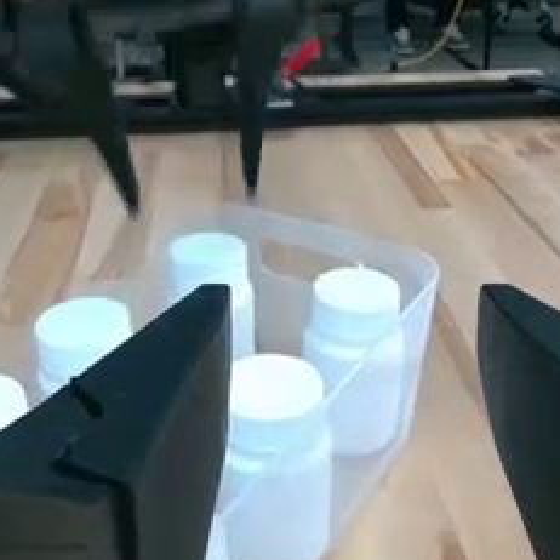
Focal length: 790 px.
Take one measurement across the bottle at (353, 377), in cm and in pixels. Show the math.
True span: about 7.7 cm
Edges: (353, 267), (353, 454)
Apparent span = 454 - 267 = 187 px
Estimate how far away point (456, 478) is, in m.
0.327
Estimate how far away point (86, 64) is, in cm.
31.1
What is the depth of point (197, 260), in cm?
34.4
